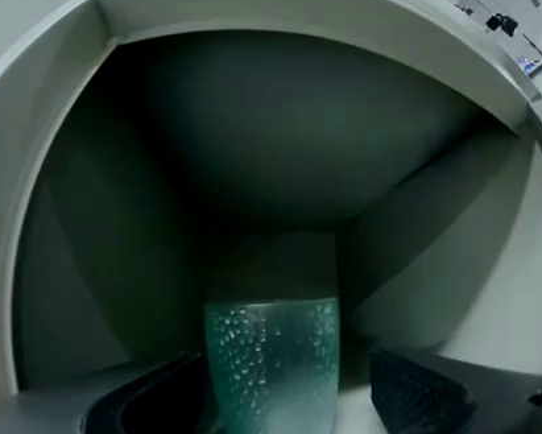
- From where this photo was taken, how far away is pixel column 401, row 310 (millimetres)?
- 194 mm
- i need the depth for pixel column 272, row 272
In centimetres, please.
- 39.8 cm
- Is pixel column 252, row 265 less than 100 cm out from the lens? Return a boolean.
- true
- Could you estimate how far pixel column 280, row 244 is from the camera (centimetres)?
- 42.0 cm
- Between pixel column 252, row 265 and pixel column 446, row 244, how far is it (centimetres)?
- 33.5 cm
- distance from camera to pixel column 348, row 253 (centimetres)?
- 35.8 cm
